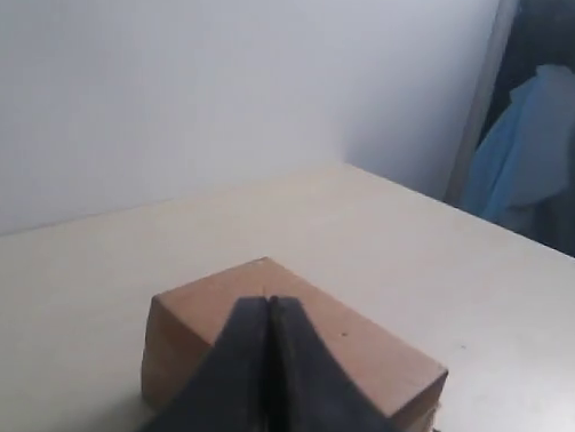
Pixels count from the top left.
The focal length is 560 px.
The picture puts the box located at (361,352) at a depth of 42.4 cm.
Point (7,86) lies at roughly 62.4 cm from the camera.
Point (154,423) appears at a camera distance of 7.2 cm.
